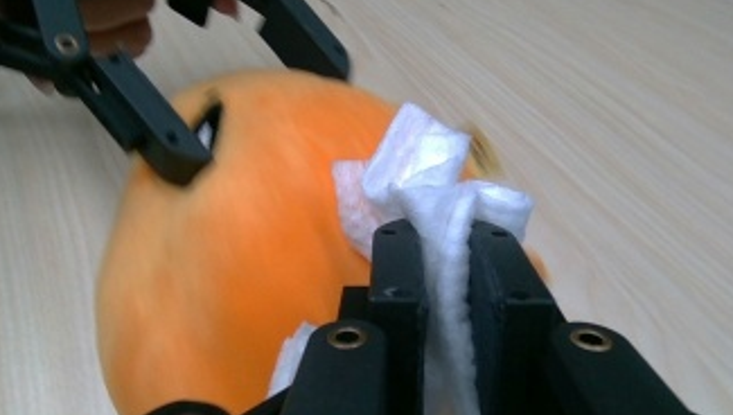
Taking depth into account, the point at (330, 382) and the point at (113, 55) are 0.118 m apart.
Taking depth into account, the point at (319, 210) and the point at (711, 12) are 0.445 m apart.
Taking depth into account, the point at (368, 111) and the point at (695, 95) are 0.284 m apart.
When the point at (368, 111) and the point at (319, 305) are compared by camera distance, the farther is the point at (368, 111).
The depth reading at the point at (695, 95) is 0.316 m.
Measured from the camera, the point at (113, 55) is 0.137 m away.
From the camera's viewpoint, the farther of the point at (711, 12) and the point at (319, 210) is the point at (711, 12).
